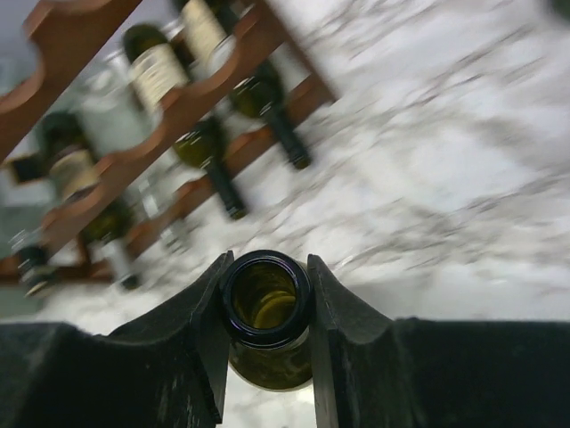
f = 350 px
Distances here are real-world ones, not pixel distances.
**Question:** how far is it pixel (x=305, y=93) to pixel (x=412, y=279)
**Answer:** Looks like 22.5 cm.

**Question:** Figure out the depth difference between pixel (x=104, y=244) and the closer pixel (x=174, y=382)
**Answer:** By about 40.7 cm.

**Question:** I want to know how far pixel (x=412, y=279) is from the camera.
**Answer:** Estimated at 33.6 cm.

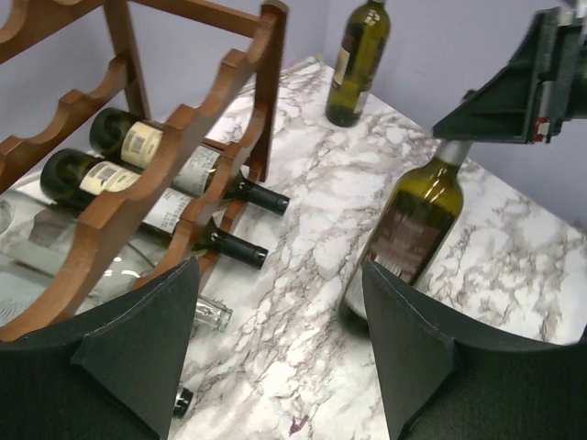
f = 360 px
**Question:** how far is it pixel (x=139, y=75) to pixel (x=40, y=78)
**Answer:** Looks like 12.2 cm.

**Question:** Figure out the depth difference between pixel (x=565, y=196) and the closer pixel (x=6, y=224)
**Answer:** By about 26.3 cm.

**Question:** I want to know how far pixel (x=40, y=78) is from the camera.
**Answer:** Estimated at 46.8 cm.

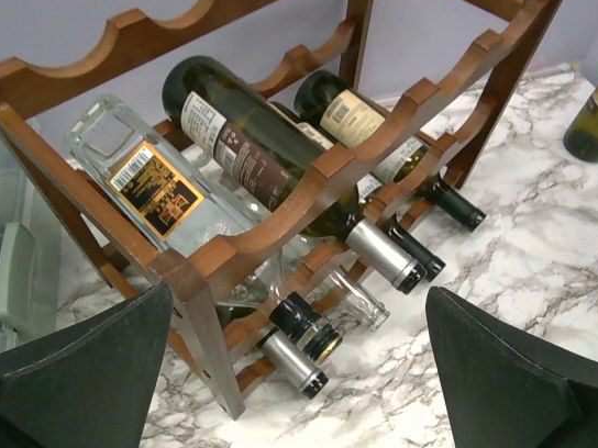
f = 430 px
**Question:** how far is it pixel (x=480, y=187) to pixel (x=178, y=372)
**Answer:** Looks like 46.1 cm.

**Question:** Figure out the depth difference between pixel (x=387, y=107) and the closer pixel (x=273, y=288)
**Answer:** By about 37.1 cm.

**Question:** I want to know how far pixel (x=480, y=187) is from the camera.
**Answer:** Estimated at 59.9 cm.

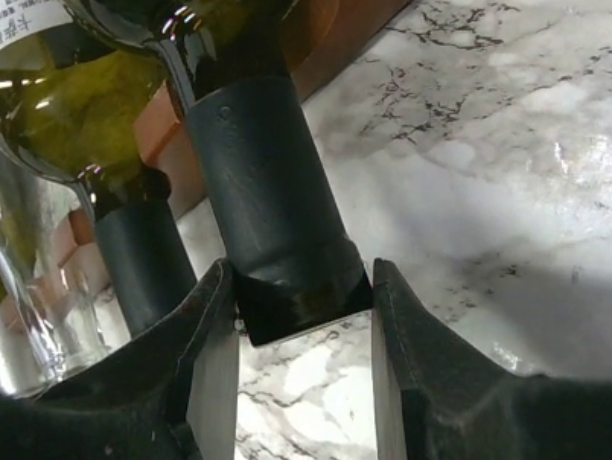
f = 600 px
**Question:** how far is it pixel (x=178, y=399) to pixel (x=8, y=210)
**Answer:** Looks like 25.4 cm.

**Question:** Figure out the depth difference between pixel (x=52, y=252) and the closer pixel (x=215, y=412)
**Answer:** By about 18.8 cm.

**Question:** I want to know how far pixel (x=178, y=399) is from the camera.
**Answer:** Estimated at 8.1 cm.

